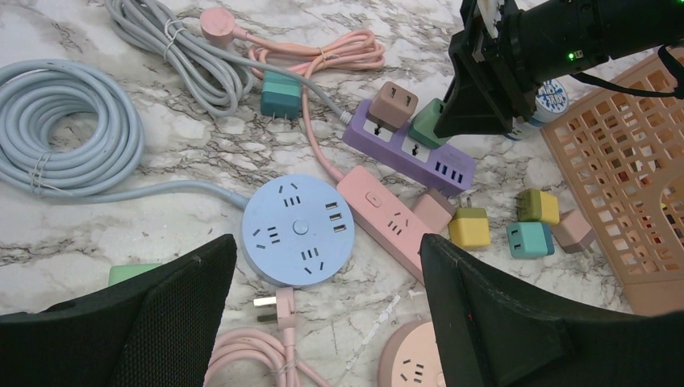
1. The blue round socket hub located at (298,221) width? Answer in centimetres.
Probably around 10.6 centimetres.
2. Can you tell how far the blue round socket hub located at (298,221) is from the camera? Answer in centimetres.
Approximately 33.1 centimetres.
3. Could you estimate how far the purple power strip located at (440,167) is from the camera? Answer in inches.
16.0 inches.
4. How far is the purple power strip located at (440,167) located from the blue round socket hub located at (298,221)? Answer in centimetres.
Best guess: 18.2 centimetres.
